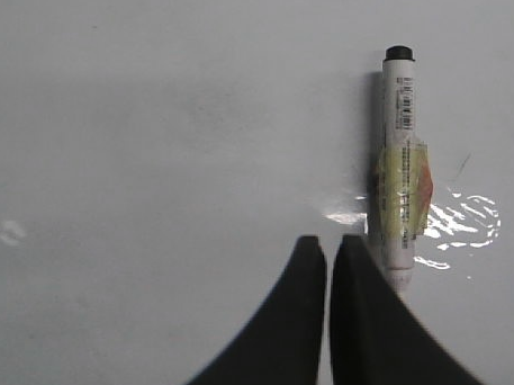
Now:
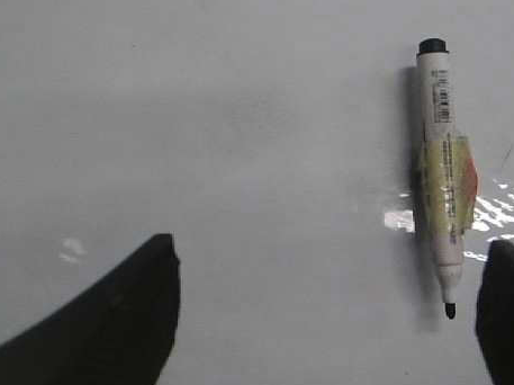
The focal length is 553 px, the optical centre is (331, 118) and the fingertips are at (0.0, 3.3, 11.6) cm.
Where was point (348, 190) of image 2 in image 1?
[305, 190]
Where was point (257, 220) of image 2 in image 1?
[210, 214]
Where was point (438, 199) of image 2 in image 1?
[393, 203]
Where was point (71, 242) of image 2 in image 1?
[12, 225]
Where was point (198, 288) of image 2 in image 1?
[144, 280]
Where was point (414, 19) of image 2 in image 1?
[382, 26]
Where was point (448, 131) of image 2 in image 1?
[408, 137]
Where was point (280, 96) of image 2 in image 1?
[244, 90]
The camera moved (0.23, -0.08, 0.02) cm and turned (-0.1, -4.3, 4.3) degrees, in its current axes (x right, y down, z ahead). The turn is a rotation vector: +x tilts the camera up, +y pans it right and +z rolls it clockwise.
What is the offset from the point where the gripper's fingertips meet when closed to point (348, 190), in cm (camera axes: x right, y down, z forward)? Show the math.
Match in image 1: (305, 190)
Lens distortion: small
Corrected for the turn = (305, 190) rotated by (0.1, 4.3, -4.3) degrees = (352, 189)
Shift in x = 352 − 348 = 4 px, too small to triangulate
Estimated depth ≈ 28.3 cm
Right of the camera = (x − centre x) × depth ÷ focal length = (348 − 331) × 28.3 ÷ 553 = 0.9 cm
Down from the camera = (y − centre y) × depth ÷ focal length = (190 − 118) × 28.3 ÷ 553 = 3.7 cm
Offset = (right, down, depth) − fingertips = (0.9, 3.7, 28.3) − (0.0, 3.3, 11.6) = (0.9, 0.4, 16.7) cm
Would closing now pinch that exact spot? no
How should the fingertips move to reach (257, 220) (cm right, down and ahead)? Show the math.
Match in image 1: (210, 214)
Lens distortion: small
Corrected for the turn = (210, 214) rotated by (0.1, 4.3, -4.3) degrees = (260, 219)
Shift in x = 260 − 257 = 3 px, too small to triangulate
Estimated depth ≈ 28.0 cm
Right of the camera = (x − centre x) × depth ÷ focal length = (257 − 331) × 28.0 ÷ 553 = -3.7 cm
Down from the camera = (y − centre y) × depth ÷ focal length = (220 − 118) × 28.0 ÷ 553 = 5.2 cm
Offset = (right, down, depth) − fingertips = (-3.7, 5.2, 28.0) − (0.0, 3.3, 11.6) = (-3.7, 1.9, 16.4) cm
Would closing now pinch that exact spot? no
